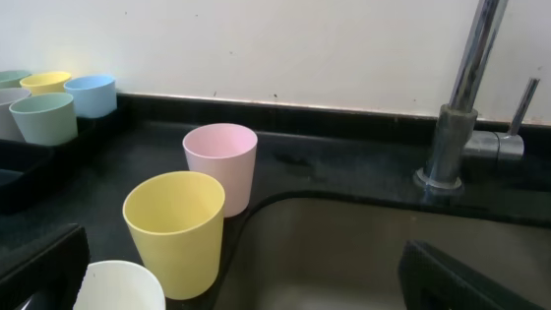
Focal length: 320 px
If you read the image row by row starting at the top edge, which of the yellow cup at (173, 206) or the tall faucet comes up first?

The tall faucet.

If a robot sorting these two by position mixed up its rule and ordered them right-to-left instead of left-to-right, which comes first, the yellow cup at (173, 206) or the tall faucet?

The tall faucet.

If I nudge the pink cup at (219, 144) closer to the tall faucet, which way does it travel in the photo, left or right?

Right.

